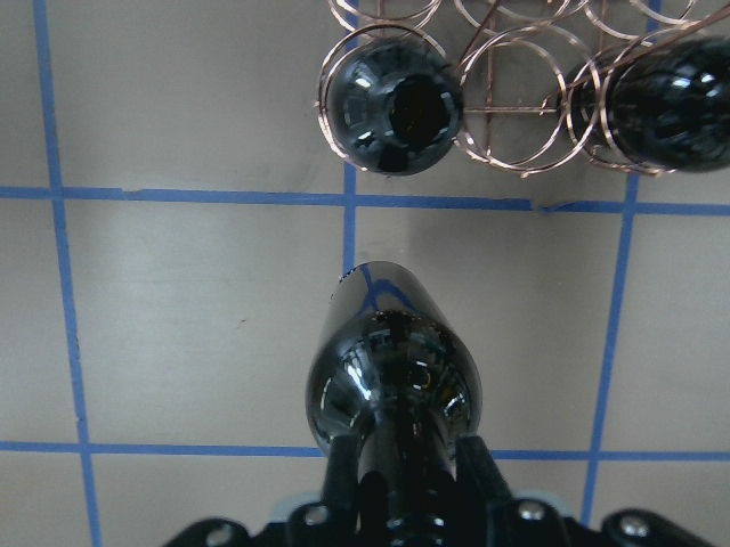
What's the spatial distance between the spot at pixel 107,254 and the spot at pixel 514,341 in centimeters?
Somewhere around 36.4 centimeters.
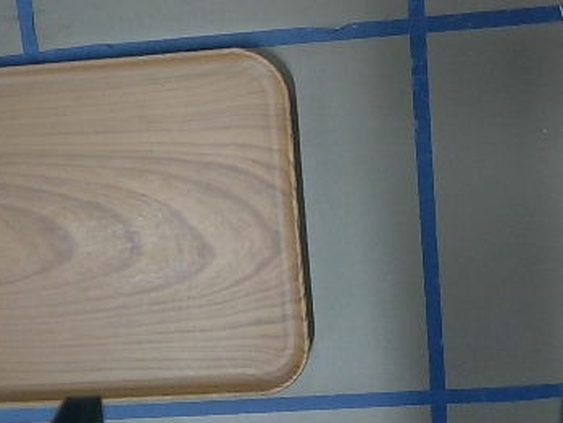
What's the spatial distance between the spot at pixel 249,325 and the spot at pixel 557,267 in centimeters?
Somewhere around 20.0 centimeters.
